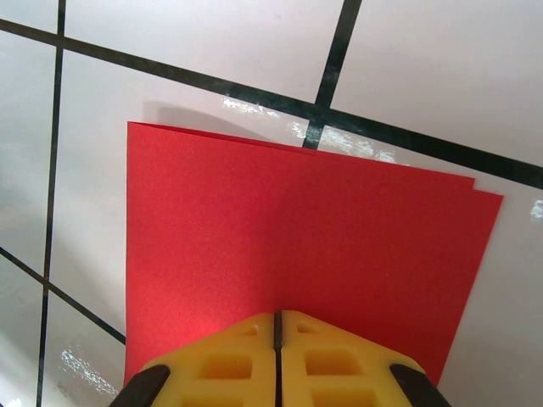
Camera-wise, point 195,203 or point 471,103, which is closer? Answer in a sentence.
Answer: Point 471,103 is nearer the lens.
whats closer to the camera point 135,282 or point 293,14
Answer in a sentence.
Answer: Pretty sure it's point 293,14.
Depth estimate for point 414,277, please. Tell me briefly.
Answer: 3.0 in from the camera.
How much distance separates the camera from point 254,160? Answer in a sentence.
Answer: It's roughly 3.4 in from the lens.
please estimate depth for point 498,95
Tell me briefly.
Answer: Somewhere near 2.5 in.
